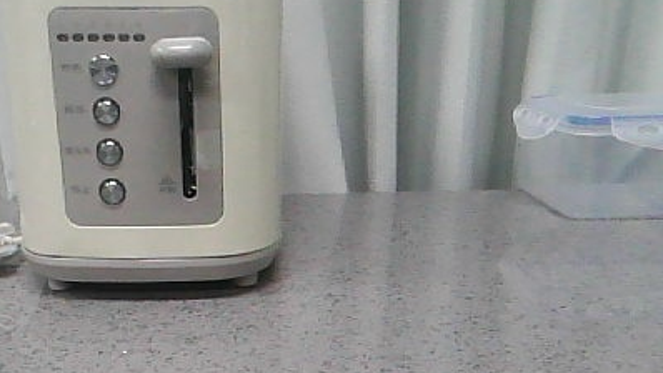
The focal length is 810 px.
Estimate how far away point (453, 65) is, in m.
0.68
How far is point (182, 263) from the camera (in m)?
0.44
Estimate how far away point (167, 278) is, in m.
0.45
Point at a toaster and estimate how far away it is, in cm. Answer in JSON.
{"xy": [140, 109], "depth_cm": 41.2}
